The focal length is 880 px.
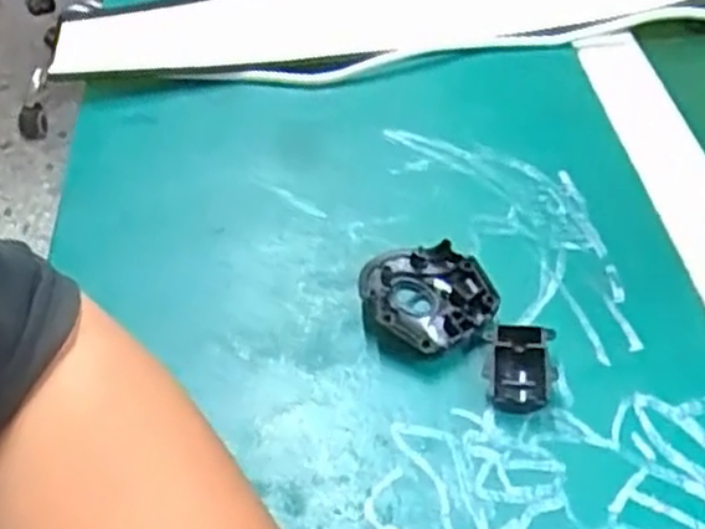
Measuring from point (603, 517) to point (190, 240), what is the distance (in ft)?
0.773

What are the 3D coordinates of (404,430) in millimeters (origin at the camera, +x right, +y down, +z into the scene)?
(20, 66, 349)

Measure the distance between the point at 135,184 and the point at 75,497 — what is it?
9.65 inches

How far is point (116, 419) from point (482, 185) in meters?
0.243

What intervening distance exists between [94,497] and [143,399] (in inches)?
1.59

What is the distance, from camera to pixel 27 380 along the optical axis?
0.907ft

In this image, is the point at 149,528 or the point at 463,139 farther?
the point at 463,139

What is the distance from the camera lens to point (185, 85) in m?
0.521

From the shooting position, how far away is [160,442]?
0.276 m

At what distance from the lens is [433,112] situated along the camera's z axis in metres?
0.496

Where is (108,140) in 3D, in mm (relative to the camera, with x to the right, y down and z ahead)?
(-135, -68, 486)

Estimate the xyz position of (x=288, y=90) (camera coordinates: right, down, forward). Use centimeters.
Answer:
(-3.7, -10.2, 51.4)

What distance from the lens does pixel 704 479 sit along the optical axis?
329mm

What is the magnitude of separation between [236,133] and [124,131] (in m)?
0.062

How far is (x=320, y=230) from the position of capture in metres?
0.436

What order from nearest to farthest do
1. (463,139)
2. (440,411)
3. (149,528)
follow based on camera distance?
(149,528)
(440,411)
(463,139)

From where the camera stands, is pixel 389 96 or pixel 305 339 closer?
pixel 305 339

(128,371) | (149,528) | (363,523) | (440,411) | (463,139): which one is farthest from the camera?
(463,139)

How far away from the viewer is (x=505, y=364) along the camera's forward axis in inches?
14.33

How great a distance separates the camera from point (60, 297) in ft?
0.955

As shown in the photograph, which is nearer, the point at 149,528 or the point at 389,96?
the point at 149,528

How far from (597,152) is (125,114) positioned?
26.1 cm

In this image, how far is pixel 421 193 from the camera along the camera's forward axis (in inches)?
18.19
